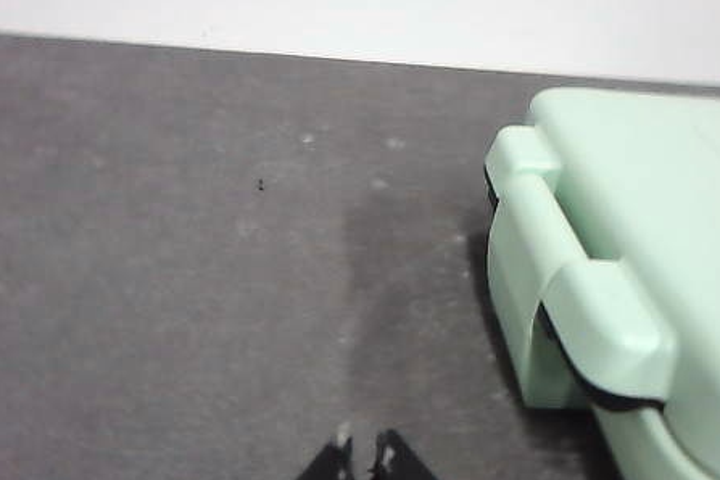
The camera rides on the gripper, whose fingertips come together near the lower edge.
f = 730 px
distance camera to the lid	9 inches
